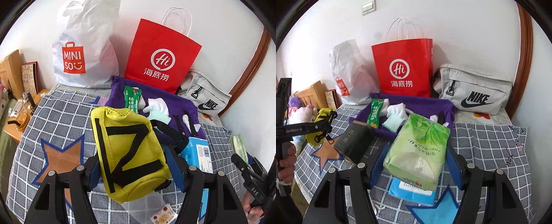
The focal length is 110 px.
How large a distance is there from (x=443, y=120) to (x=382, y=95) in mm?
296

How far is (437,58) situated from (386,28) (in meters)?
0.296

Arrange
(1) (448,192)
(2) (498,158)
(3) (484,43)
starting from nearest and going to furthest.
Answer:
(1) (448,192)
(2) (498,158)
(3) (484,43)

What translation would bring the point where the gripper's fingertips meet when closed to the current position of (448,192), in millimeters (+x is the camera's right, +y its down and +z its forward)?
(74, 141, 67)

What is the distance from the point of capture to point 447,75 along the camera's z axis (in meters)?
0.379

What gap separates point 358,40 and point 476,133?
729 mm

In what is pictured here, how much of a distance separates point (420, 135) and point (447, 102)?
32.5 centimetres

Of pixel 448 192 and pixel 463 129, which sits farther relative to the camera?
pixel 463 129

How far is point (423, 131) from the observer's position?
0.112 metres

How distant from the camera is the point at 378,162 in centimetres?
8.2

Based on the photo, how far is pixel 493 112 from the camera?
1.231ft

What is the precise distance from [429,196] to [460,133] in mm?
230

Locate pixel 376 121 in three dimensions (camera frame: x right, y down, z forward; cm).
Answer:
(-14.2, 1.4, 36.2)

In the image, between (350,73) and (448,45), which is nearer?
(350,73)

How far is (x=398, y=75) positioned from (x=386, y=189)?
0.398m

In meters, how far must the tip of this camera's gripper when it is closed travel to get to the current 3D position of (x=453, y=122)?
0.278

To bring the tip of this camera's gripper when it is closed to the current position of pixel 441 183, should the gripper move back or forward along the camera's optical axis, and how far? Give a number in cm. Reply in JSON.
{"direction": "forward", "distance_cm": 8.6}

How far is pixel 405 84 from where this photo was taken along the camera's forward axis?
1.391ft

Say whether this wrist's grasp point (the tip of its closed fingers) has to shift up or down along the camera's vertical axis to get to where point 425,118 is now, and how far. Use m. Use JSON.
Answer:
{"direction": "up", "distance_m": 0.035}

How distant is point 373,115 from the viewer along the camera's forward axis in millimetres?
377

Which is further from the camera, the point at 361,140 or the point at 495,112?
the point at 495,112

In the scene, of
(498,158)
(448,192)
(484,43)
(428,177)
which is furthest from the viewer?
(484,43)

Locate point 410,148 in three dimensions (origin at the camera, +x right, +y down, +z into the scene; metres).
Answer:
(-0.006, 0.029, 0.096)

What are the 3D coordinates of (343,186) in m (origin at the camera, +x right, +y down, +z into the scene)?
(-0.060, 0.056, 0.057)

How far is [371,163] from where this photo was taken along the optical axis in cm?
7.6

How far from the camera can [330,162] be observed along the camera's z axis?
0.250m

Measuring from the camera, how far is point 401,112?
0.357m
